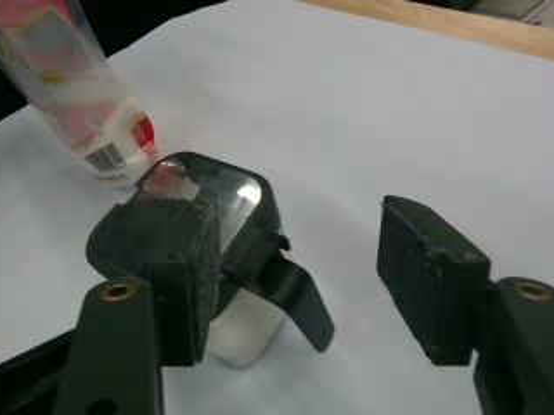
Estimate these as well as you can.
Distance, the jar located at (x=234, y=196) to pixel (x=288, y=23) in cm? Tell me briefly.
Roughly 35.2 centimetres.
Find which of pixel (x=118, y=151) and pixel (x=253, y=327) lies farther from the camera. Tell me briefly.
Pixel (x=118, y=151) sits farther back.
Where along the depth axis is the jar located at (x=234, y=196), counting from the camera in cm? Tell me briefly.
Approximately 17.3 centimetres.
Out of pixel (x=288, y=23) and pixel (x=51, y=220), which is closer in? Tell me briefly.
Closer: pixel (x=51, y=220)
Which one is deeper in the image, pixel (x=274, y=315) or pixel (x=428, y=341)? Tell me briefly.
Pixel (x=274, y=315) is further away.
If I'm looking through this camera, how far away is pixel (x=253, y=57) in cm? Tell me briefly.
The depth is 41.5 centimetres.
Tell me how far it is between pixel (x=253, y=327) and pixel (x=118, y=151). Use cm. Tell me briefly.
I'd say 16.7 centimetres.
